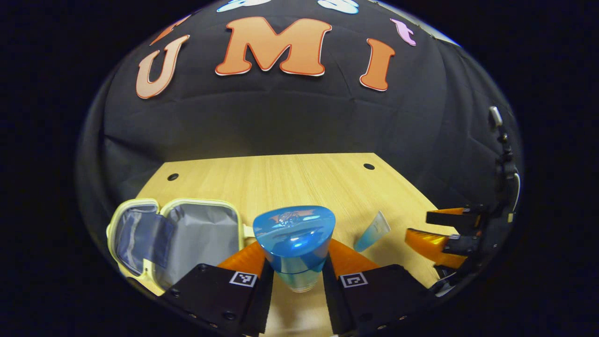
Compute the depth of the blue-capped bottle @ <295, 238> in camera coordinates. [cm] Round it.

8cm.

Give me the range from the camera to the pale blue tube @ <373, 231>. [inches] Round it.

9in.

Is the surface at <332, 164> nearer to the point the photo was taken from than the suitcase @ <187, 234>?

Nope.

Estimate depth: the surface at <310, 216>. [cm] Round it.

9cm.

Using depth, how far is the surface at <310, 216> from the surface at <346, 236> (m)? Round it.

0.30m.

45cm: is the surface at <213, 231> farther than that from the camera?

Nope.

